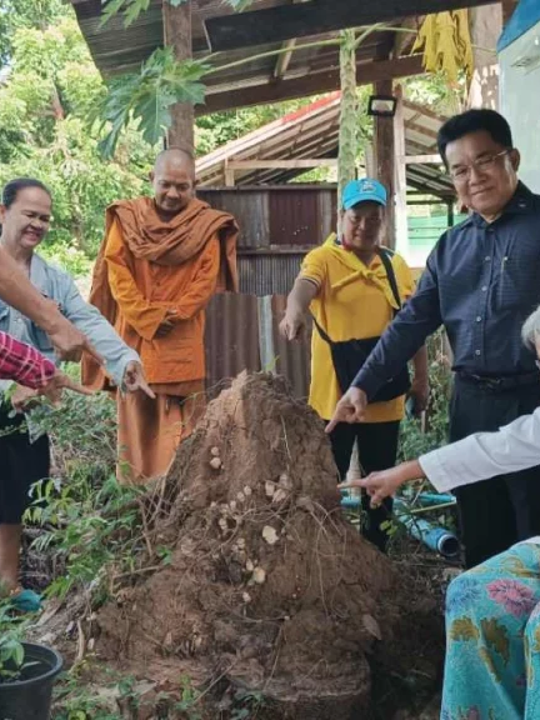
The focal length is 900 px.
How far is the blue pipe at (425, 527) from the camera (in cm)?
417.8
